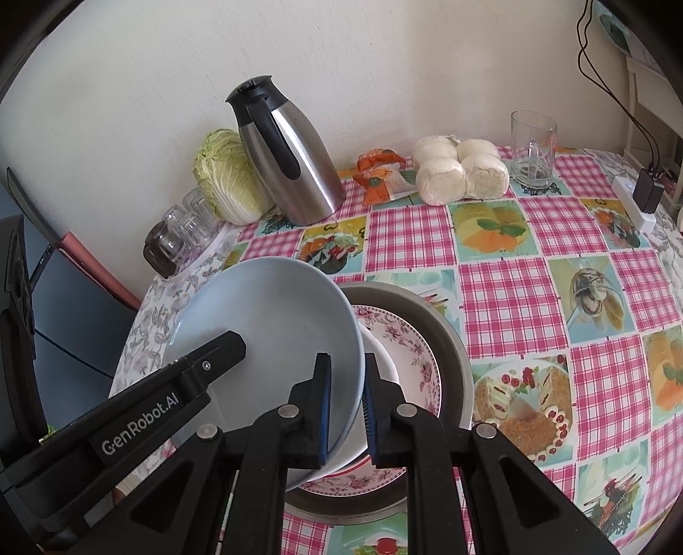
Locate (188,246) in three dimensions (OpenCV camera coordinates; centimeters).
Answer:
(-36.4, -11.4, 54.9)

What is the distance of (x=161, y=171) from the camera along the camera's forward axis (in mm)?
581

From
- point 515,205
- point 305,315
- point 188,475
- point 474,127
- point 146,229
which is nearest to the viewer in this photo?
point 188,475

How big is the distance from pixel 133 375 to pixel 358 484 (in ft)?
1.789

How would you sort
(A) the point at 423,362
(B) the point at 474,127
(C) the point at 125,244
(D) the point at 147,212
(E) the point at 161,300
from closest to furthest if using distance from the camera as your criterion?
(A) the point at 423,362 < (B) the point at 474,127 < (E) the point at 161,300 < (D) the point at 147,212 < (C) the point at 125,244

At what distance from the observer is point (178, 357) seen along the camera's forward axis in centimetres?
13.3

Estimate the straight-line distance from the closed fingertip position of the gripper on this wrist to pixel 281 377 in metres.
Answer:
0.037

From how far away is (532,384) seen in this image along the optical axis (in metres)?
0.199

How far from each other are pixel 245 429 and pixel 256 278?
0.090 meters

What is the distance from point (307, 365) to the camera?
13.7cm

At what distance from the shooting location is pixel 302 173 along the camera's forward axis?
0.385 m

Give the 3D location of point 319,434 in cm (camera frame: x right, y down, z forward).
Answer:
(-0.6, 4.3, 7.1)

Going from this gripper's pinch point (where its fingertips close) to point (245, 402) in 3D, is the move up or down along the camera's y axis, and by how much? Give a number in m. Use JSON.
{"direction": "down", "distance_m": 0.028}

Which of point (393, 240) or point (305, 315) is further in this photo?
point (393, 240)

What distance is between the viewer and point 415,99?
402 millimetres

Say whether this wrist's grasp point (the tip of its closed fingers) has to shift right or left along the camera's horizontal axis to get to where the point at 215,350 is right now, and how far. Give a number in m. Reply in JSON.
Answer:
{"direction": "left", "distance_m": 0.065}

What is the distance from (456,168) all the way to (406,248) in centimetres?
13.9

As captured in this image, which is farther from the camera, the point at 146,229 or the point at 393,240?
the point at 146,229

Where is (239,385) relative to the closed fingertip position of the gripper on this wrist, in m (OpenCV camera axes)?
(-0.062, 0.019, 0.016)

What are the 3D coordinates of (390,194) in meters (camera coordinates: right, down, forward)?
(0.080, -0.158, 0.394)

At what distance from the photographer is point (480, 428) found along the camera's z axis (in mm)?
65

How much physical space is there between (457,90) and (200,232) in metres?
0.629

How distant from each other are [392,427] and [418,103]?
56.0 cm

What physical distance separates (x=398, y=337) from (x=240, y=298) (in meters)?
0.151

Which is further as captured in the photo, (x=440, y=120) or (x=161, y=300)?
(x=161, y=300)

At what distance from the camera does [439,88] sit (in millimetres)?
369

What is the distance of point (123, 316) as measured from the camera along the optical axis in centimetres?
112.1
